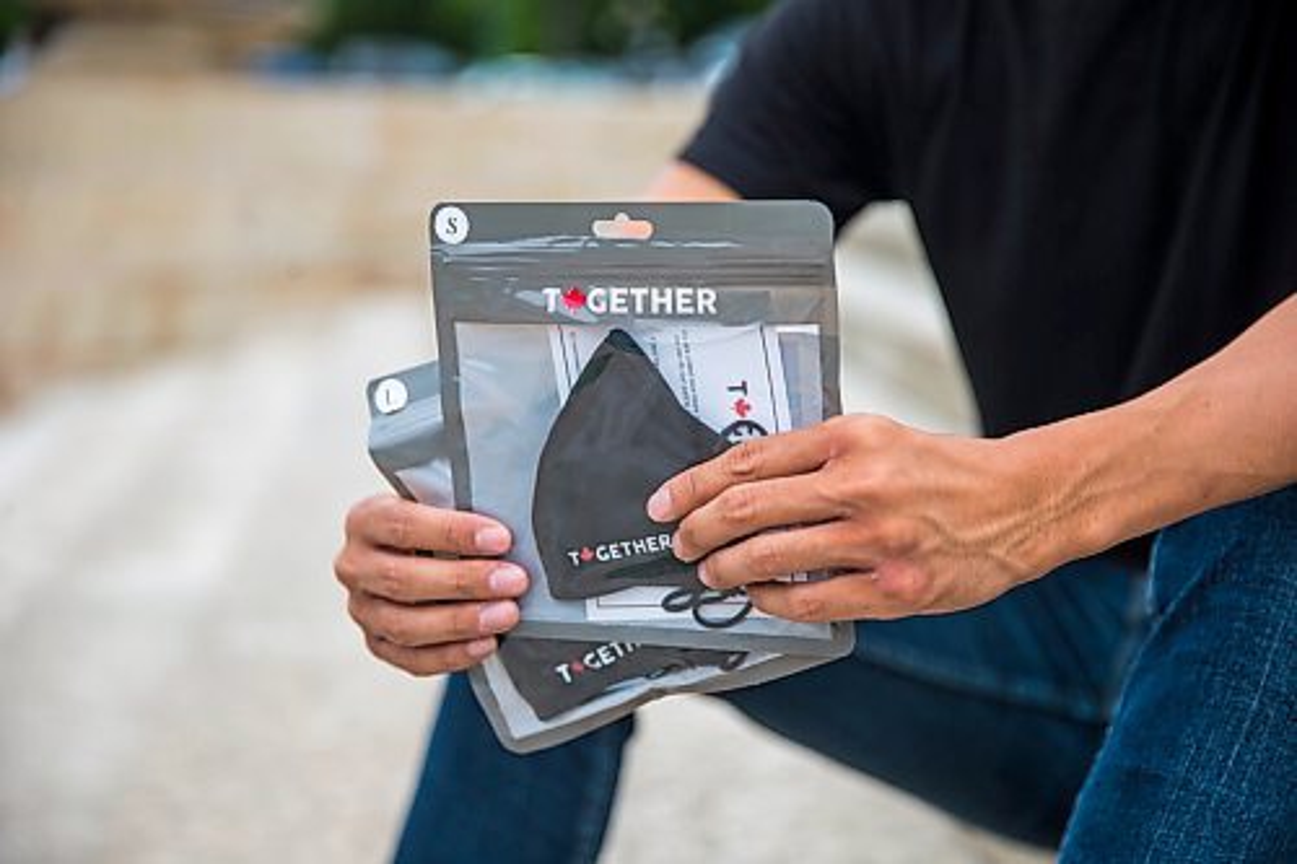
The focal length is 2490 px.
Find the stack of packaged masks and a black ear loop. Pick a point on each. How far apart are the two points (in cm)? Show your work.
Stack of packaged masks: pixel (608, 432), depth ≈ 104.4 cm
Black ear loop: pixel (706, 600), depth ≈ 105.3 cm
Difference in the image plane ≈ 8.3 cm
Depth difference = 105.3 - 104.4 = 0.9 cm
Total distance = sqrt(difference in the image plane^2 + depth difference^2) = sqrt(8.3^2 + 0.9^2) = 8.3 cm
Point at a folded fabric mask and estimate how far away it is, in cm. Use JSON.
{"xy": [621, 483], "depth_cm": 104.4}
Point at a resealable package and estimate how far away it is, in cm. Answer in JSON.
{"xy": [546, 665], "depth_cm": 110.1}
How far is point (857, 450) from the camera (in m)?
0.981
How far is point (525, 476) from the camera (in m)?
1.064
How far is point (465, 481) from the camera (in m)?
1.076
